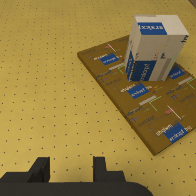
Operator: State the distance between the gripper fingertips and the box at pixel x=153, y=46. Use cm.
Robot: 18
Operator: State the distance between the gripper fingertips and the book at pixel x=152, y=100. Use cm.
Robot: 16
